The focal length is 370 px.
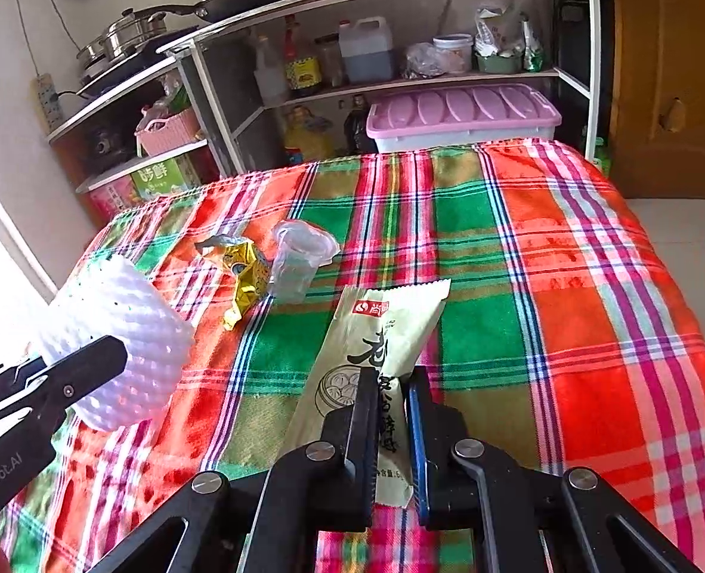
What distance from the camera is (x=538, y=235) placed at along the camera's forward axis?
0.214 metres

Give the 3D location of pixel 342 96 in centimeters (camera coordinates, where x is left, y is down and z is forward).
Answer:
(4.6, -62.8, 110.7)

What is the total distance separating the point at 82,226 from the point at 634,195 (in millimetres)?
1978

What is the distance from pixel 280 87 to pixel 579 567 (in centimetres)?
124.8

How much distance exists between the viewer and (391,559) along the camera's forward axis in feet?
0.374

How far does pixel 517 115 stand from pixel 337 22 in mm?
641

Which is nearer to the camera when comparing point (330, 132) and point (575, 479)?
point (575, 479)

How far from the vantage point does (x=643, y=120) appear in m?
0.747

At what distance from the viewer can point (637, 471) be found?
103 millimetres

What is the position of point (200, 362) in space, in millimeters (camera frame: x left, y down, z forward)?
(94, 46, 209)

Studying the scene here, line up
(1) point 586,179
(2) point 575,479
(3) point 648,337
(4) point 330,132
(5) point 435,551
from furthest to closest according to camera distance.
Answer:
(4) point 330,132, (1) point 586,179, (3) point 648,337, (5) point 435,551, (2) point 575,479

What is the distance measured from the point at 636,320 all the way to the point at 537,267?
0.224 ft

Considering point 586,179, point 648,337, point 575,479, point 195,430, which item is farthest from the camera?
point 586,179

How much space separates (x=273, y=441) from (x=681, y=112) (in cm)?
129.3

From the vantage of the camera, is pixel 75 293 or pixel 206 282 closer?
pixel 75 293

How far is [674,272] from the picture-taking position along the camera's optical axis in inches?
27.85

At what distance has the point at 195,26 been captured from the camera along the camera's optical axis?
0.932m

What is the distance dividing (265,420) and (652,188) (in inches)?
51.34

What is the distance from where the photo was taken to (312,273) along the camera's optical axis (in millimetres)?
223

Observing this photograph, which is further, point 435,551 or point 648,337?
point 648,337

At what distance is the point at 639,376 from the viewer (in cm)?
13.2

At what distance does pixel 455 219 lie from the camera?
0.249 meters

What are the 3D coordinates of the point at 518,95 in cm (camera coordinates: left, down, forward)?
(-47.3, -56.6, 89.6)
